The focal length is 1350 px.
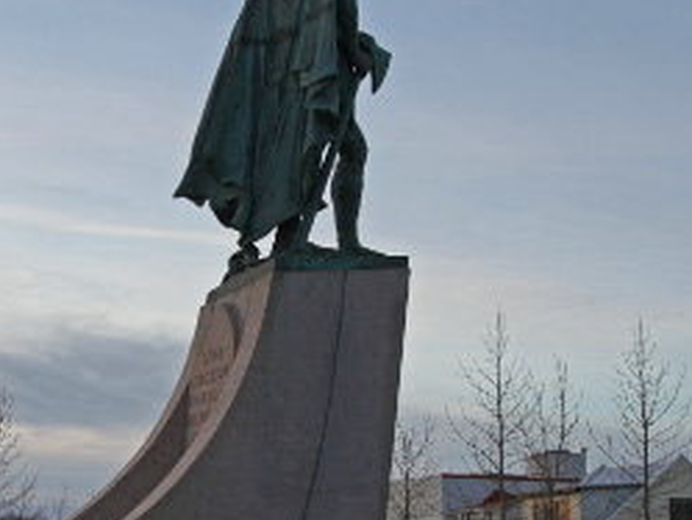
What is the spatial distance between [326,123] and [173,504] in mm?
3132

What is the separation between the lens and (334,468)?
29.2 ft

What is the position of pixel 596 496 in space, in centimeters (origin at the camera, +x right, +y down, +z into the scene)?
(1133, 1074, 6137)

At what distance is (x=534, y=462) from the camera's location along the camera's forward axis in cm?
4894

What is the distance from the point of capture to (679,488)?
2273 inches

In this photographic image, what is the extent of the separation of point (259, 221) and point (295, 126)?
0.75 m

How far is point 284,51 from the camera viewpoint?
10.3 m

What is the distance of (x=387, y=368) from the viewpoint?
30.4 feet

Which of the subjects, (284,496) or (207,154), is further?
(207,154)

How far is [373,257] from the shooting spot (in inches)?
372

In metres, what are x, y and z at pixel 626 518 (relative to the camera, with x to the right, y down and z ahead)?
(11.67, 10.79, 56.33)

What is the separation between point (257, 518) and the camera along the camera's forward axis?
27.5 ft

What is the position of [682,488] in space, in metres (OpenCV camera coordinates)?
(14.28, 9.72, 57.74)

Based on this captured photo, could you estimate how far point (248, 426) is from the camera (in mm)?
8489

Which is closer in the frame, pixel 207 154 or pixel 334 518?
pixel 334 518

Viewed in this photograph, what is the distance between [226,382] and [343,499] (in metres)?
1.10

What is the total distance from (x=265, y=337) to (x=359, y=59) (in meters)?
2.37

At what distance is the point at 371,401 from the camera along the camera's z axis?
30.0 feet

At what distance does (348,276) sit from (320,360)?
65 centimetres

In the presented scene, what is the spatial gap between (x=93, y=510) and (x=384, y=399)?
7.38 feet
